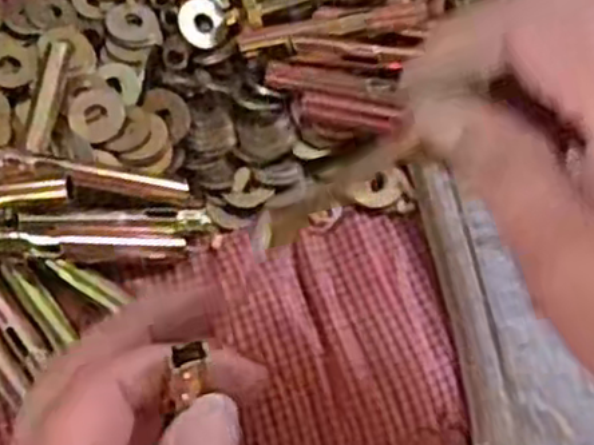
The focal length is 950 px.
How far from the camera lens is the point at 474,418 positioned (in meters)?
0.316

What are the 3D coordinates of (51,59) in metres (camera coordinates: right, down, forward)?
(-0.085, -0.057, 0.319)

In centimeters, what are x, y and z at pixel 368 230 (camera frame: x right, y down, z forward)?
(2.4, 0.3, 33.4)

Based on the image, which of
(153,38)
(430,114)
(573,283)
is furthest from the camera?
(153,38)

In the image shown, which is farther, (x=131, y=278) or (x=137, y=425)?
(x=131, y=278)

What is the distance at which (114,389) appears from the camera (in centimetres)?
21.8

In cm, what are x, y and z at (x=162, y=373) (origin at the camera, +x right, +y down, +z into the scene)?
(-3.2, 3.6, 22.5)

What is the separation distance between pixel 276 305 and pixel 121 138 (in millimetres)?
79

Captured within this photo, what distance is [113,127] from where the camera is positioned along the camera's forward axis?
0.325m

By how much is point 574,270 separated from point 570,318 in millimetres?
11

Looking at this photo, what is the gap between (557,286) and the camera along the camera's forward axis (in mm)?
218

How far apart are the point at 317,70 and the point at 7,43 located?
0.115 metres

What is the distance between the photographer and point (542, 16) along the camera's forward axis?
0.697 ft

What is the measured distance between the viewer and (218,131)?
335 millimetres

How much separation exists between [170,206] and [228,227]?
0.073ft

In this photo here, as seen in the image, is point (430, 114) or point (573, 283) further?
point (430, 114)

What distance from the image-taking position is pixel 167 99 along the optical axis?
333 mm

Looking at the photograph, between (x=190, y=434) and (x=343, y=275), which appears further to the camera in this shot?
(x=343, y=275)

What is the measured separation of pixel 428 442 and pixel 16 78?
18.9 centimetres

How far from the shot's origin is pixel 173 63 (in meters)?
0.342

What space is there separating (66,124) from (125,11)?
0.057 meters

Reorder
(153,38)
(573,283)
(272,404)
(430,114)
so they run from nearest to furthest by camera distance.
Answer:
(573,283) < (430,114) < (272,404) < (153,38)

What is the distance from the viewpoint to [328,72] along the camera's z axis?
33.4 cm
